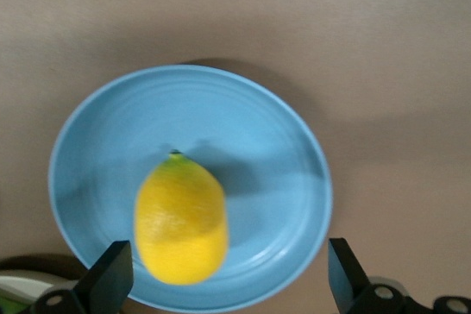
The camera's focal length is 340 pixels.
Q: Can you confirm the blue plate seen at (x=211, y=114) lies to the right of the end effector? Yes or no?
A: no
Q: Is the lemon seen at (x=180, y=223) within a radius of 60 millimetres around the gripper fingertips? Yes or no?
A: yes
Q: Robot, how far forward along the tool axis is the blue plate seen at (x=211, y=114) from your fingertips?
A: about 7.9 centimetres
